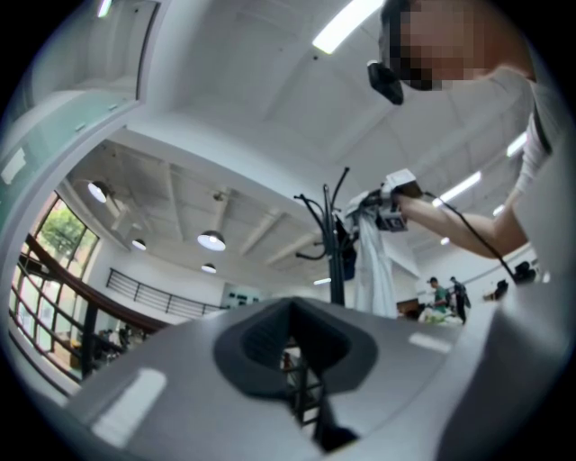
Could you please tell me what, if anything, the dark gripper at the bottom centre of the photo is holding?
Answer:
Nothing that can be seen
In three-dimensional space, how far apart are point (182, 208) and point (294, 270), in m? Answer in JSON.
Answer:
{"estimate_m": 5.5}
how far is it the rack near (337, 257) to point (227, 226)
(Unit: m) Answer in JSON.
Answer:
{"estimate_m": 4.5}
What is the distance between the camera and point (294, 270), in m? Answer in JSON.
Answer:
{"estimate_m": 6.7}
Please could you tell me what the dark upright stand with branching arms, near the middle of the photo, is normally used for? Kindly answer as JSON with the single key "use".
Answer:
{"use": "hanging coats and other clothes"}
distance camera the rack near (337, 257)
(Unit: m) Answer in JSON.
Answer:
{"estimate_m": 0.4}
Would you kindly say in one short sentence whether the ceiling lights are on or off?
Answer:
The ceiling lights are on.
